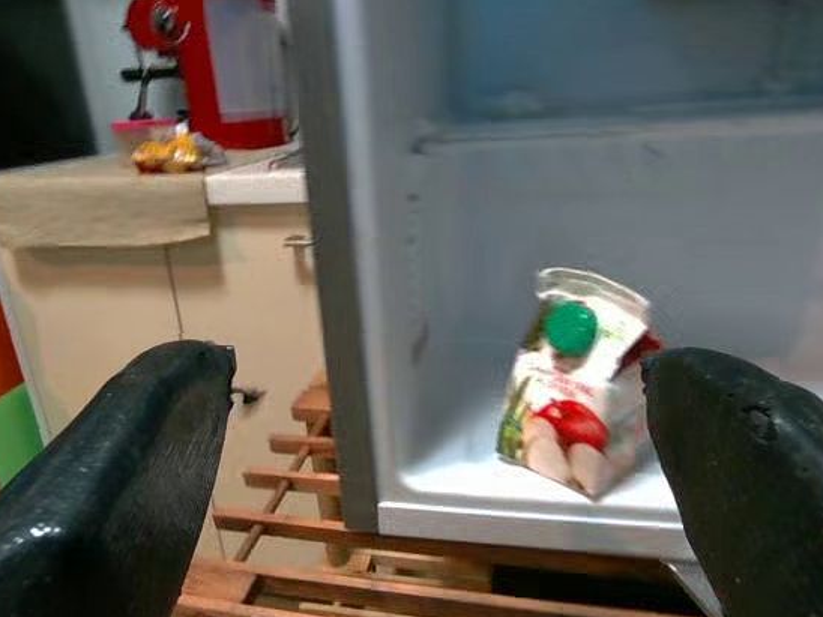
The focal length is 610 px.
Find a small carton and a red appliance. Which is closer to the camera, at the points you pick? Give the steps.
Small carton: pixel (572, 421), depth ≈ 32.5 cm
Red appliance: pixel (223, 35), depth ≈ 103.0 cm
Comparison: 32.5 < 103.0
Closer to the camera: small carton
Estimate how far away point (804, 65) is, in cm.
51.6
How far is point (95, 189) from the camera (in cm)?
80.0
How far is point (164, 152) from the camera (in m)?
0.798
